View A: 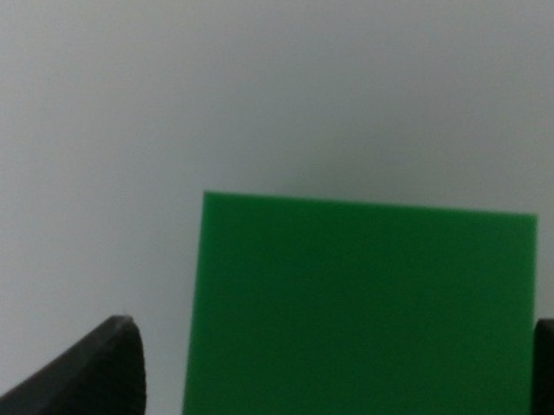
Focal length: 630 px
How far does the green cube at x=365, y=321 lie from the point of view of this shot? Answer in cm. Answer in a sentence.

It's 10.0cm away.

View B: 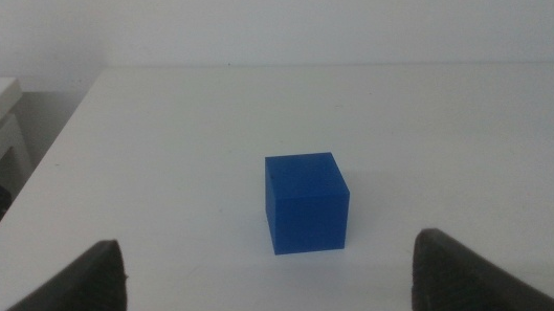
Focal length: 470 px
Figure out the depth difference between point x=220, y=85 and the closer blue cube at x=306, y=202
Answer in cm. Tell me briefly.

About 28.1cm.

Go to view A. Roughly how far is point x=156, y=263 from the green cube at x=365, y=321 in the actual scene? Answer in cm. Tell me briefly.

roughly 6.3cm

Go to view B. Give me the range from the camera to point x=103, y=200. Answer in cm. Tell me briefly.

Depth: 39.2cm.

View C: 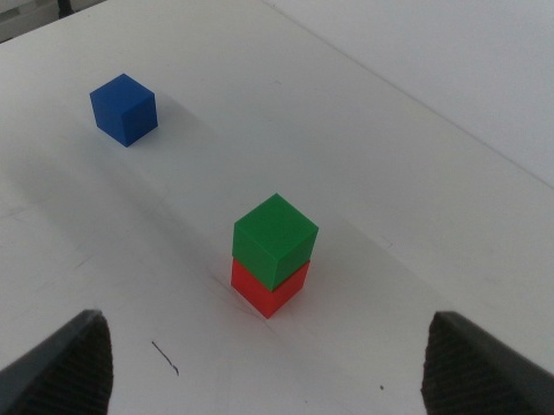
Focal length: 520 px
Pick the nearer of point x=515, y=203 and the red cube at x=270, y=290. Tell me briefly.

Looks like the red cube at x=270, y=290.

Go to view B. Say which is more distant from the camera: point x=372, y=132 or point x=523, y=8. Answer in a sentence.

I'd go with point x=523, y=8.

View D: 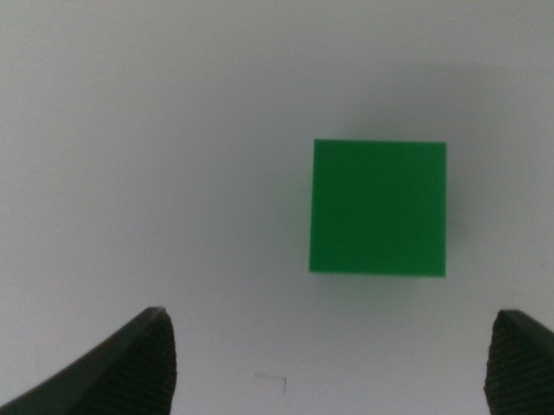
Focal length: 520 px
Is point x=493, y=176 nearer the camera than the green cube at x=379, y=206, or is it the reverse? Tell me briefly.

Looks like the green cube at x=379, y=206.

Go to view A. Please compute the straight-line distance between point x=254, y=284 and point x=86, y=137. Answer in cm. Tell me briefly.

Best guess: 6.9cm.

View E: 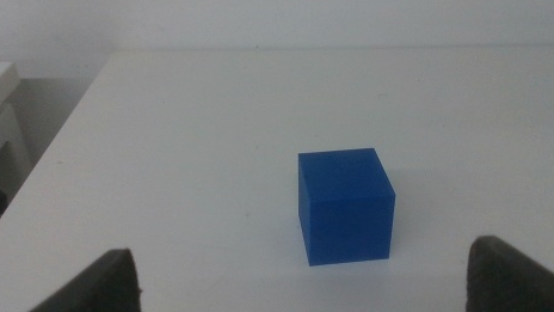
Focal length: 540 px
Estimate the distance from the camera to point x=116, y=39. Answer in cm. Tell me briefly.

63.8cm.

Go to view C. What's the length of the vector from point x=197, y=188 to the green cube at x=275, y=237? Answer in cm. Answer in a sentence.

The distance is about 17.9cm.

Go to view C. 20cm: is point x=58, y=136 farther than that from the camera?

yes

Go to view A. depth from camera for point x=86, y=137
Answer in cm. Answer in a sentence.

The depth is 14.9cm.

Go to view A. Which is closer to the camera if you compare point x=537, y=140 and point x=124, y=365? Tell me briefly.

Should be point x=124, y=365.

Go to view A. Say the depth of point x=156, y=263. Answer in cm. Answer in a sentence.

Its depth is about 14.7cm.

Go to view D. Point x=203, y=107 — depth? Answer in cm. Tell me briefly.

24.9cm.

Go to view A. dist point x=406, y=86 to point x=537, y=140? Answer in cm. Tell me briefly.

~3.3cm

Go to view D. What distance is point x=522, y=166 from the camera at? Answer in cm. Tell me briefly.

Close to 23.4cm.

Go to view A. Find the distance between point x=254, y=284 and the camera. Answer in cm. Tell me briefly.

About 10.1cm from the camera.

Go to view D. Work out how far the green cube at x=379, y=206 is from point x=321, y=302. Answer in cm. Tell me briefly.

approx 7.0cm

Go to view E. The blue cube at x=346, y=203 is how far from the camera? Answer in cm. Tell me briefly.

Looks like 30.8cm.

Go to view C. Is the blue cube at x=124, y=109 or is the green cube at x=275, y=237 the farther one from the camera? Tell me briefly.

The blue cube.

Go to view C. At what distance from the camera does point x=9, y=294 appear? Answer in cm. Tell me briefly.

Roughly 47.2cm from the viewpoint.

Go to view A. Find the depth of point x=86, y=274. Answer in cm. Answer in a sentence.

I'd say 14.8cm.

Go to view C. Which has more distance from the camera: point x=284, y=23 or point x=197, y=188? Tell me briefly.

Looks like point x=284, y=23.

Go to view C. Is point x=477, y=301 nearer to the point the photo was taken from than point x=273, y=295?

no

